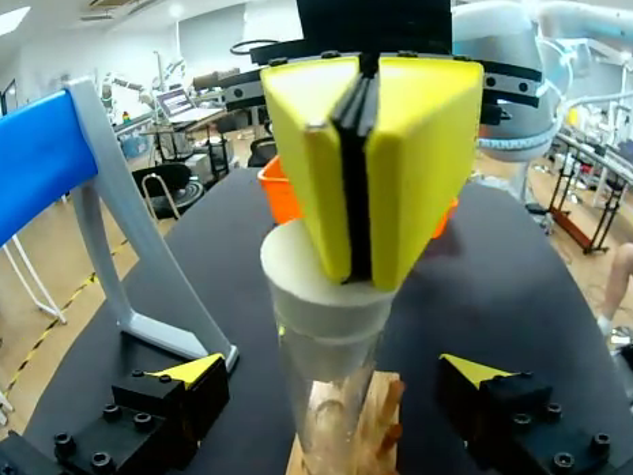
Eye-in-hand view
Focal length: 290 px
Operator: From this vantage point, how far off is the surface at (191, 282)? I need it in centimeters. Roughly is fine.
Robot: about 36 cm
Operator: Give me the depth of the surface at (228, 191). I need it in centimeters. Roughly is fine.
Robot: about 59 cm
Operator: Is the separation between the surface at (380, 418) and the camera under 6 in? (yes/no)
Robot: no
